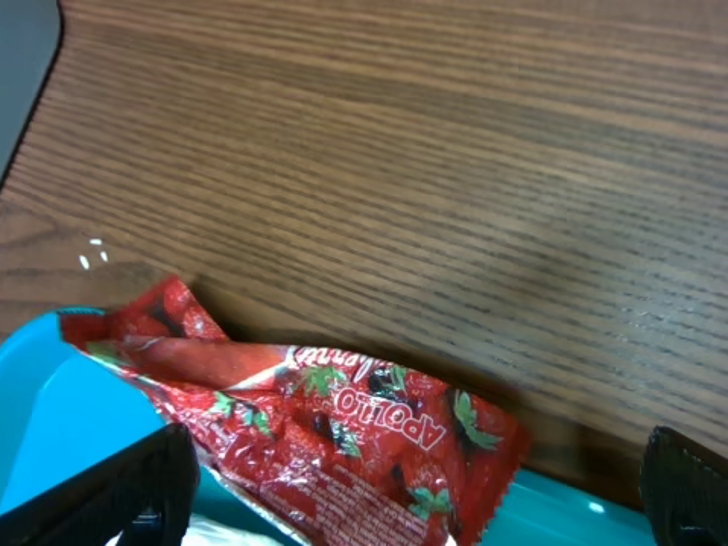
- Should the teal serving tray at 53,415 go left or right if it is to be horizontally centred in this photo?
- right
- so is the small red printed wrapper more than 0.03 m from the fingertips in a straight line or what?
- yes
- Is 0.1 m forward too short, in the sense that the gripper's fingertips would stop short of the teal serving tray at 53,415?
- no
